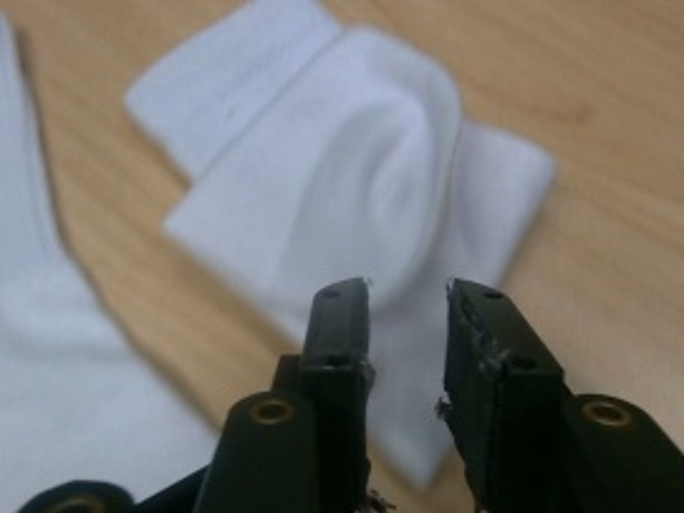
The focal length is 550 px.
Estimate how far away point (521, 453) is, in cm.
7.6
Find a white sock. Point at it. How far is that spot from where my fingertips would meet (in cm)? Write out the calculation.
Where the fingertips would meet: at (395, 334), depth ≈ 11.2 cm
White sock: at (354, 183), depth ≈ 14.1 cm
Ahead = object depth - fingertip depth = 14.1 - 11.2 = 2.9 cm
Right of the fingertips ≈ -0.8 cm
Down from the fingertips ≈ -3.7 cm
Straight-line distance = √(ahead² + right² + down²) = √(2.9² + (-0.8)² + (-3.7)²) = 4.8 cm
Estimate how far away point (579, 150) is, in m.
0.16
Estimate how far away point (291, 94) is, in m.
0.16
